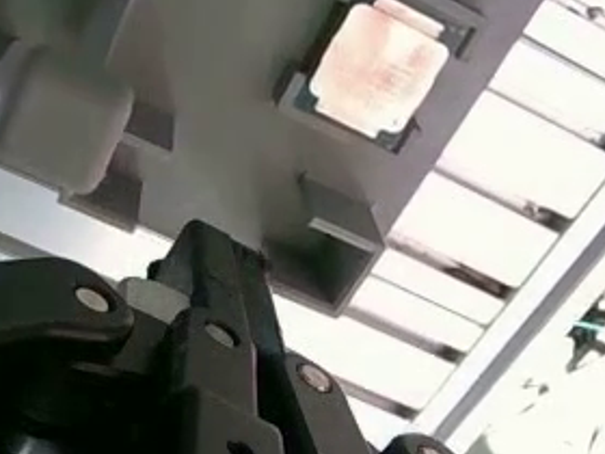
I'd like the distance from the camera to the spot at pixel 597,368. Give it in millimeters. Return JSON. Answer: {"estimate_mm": 1441}
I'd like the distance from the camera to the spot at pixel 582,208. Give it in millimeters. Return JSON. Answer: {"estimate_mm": 406}
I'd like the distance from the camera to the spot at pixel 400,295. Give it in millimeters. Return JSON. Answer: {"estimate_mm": 414}
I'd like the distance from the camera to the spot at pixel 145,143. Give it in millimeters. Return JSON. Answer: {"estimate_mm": 320}
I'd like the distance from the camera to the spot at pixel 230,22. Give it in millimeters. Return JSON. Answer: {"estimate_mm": 343}
